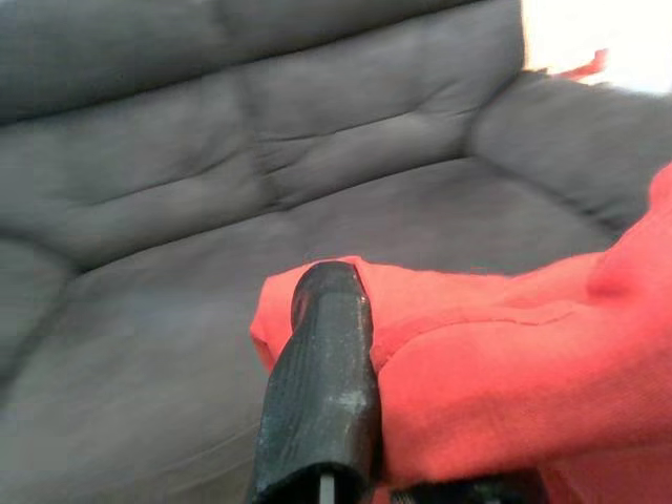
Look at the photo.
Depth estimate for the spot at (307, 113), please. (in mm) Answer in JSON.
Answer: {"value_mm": 920}
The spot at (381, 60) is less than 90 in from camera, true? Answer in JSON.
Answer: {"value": true}
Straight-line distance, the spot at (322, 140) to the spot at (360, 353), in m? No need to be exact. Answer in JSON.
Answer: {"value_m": 0.91}
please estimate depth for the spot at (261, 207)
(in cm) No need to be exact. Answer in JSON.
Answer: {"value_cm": 95}
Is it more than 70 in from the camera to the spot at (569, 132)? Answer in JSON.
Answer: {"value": false}
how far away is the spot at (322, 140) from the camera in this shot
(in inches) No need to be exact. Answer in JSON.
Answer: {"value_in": 37}
